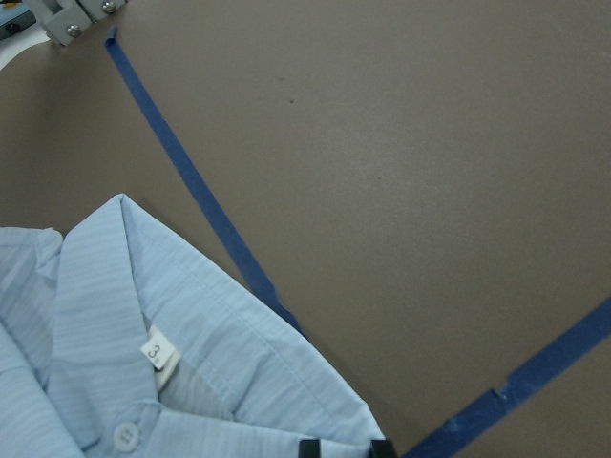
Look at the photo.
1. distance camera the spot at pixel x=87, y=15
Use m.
approx. 0.347 m
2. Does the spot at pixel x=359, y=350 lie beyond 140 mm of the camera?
yes
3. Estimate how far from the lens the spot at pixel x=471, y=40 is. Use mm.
approx. 249 mm
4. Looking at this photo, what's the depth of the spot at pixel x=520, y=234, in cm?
approx. 19.2 cm
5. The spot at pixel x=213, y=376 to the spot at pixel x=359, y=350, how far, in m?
approx. 0.065 m
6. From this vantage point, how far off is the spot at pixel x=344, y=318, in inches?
approx. 7.7 in
